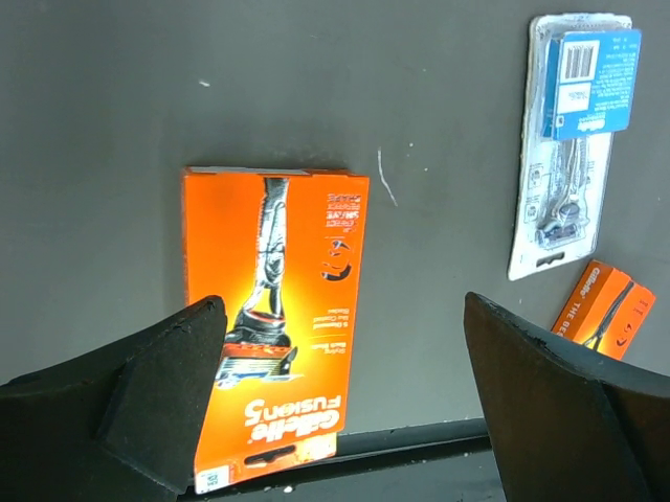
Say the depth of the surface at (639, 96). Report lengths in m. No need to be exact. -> 0.34 m or so.
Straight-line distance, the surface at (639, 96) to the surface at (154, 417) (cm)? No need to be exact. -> ~42 cm
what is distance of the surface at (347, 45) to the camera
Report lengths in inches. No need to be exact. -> Roughly 9 in from the viewpoint.
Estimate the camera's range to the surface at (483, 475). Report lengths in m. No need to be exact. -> I'd say 0.42 m.
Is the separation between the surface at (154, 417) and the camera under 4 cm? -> no
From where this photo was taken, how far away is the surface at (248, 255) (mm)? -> I'd estimate 217 mm.
